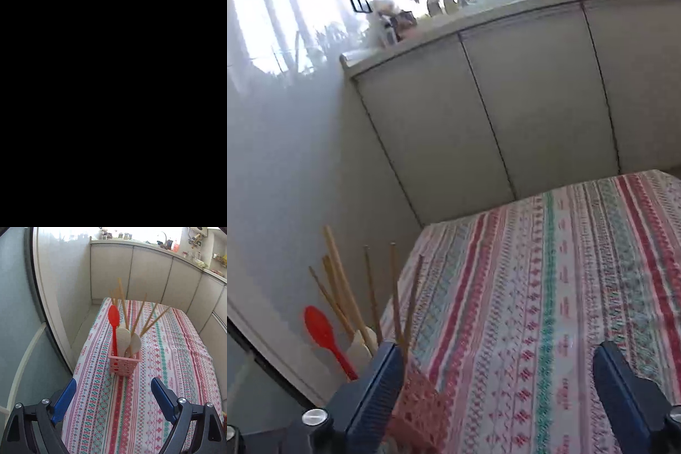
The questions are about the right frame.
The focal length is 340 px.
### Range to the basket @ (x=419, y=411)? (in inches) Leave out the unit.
13.0

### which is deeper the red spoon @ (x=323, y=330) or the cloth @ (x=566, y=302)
cloth

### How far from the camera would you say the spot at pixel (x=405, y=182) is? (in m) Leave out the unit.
1.304

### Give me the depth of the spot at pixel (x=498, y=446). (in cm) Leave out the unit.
31.1

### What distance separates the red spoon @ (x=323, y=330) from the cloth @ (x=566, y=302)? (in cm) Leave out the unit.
32.6

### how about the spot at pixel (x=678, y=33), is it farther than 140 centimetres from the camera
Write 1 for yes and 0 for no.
0

